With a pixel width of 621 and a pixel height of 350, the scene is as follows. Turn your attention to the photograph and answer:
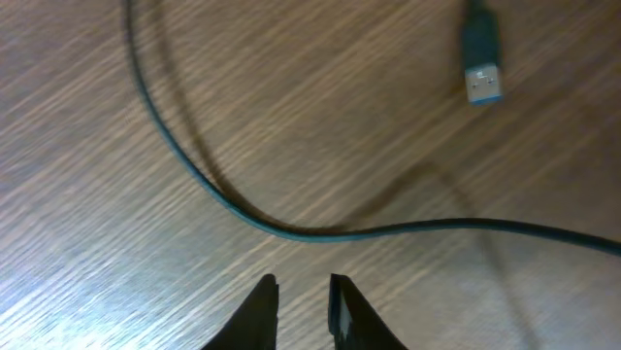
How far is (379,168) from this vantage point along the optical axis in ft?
0.464

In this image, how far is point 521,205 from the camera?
5.52 inches

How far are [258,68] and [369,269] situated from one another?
0.340ft

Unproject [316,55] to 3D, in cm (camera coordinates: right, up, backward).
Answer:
(0.4, 5.4, -14.4)

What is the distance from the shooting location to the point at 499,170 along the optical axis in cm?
14.1

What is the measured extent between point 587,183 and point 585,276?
0.042 metres

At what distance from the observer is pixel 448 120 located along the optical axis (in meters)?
0.142

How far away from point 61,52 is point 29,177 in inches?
2.34

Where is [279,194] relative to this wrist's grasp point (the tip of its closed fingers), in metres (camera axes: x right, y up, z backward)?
(-0.012, 0.026, -0.047)

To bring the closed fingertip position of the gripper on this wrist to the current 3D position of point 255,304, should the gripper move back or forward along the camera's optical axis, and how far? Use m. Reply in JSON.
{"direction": "back", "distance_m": 0.023}

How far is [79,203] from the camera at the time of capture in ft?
0.469

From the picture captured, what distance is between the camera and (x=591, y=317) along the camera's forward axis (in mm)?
138

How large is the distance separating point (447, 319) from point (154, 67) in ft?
0.574

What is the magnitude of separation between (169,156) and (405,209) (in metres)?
0.109

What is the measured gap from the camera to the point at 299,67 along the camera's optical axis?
143 mm

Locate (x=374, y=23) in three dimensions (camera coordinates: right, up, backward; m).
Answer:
(0.031, 0.069, -0.144)

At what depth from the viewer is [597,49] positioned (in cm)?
14.2

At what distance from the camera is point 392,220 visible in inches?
5.54

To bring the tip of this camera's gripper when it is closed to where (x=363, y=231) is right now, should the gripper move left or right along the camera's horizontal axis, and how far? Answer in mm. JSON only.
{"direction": "right", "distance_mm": 25}

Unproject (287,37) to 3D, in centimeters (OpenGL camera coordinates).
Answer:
(-0.9, 6.3, -14.4)

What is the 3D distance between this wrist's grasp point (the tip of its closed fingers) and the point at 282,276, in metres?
0.048

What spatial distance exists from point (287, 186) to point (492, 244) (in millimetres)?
95
